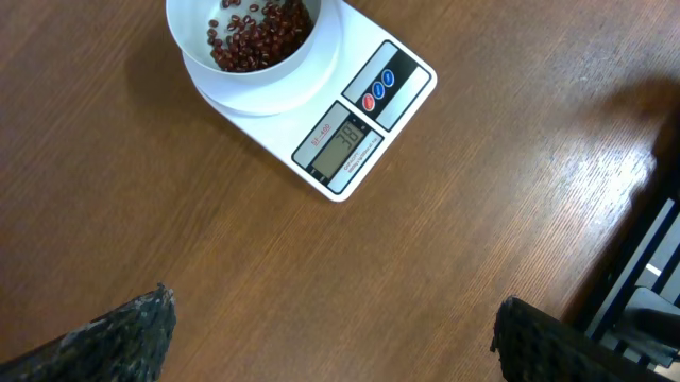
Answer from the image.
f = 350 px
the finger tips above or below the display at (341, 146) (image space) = below
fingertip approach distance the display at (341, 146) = 22.7 centimeters
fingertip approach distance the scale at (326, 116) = 23.8 centimeters
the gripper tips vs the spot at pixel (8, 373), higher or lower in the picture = higher
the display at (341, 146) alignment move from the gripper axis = right: 0.1 centimeters; down: 2.9 centimeters
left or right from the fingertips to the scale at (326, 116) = left
